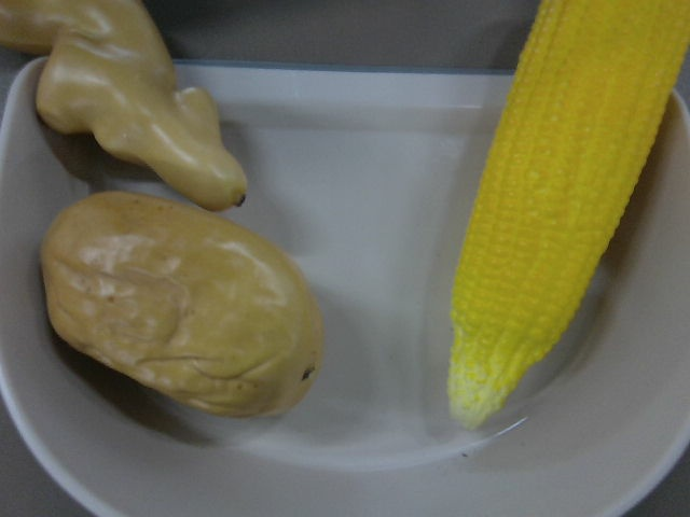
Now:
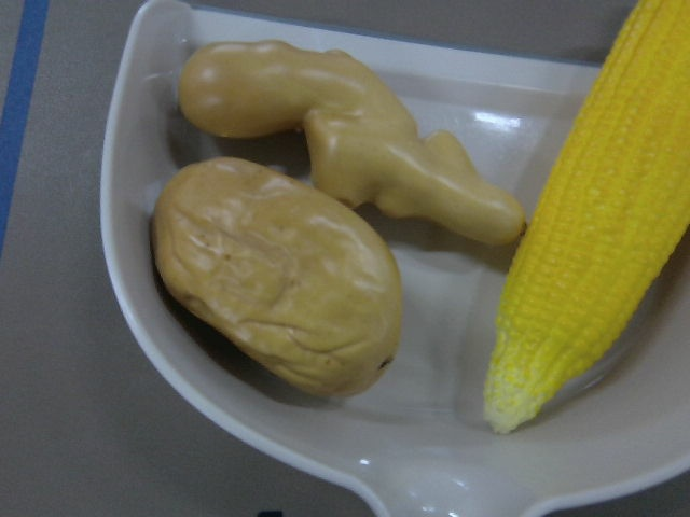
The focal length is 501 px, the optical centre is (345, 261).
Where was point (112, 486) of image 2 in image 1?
out of view
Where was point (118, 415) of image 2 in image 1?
hidden
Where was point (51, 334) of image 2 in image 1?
out of view
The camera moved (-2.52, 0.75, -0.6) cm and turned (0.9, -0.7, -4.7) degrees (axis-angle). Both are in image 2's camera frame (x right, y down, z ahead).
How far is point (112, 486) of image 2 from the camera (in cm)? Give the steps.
Match in image 1: out of view, so can't triangulate
Estimated depth ≈ 18.1 cm
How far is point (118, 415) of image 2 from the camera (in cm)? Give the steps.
Match in image 1: hidden, so can't triangulate
Estimated depth ≈ 18.4 cm
